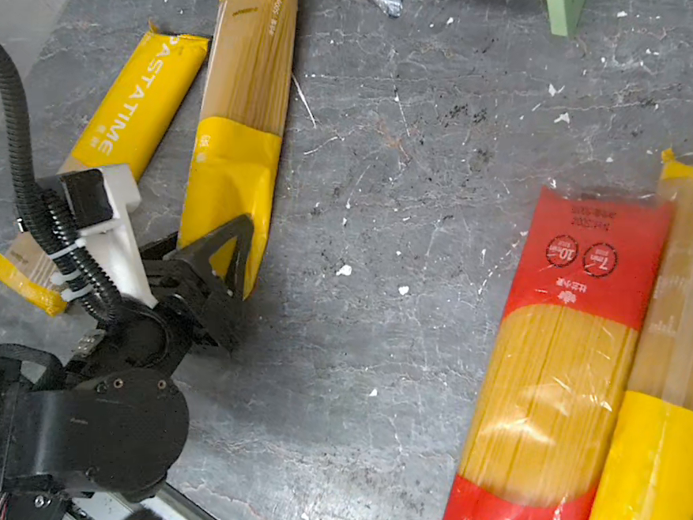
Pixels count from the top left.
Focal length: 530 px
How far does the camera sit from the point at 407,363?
37.9 centimetres
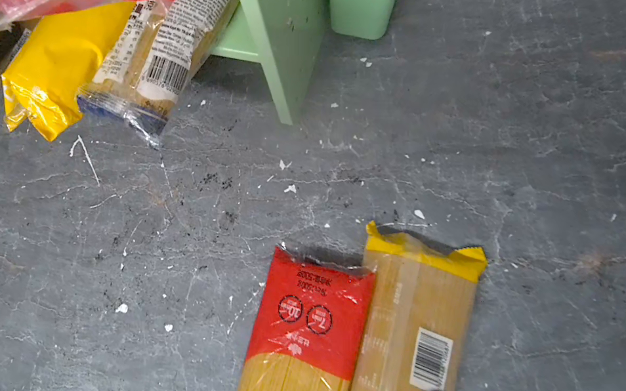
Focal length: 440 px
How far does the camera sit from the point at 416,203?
42.2 centimetres
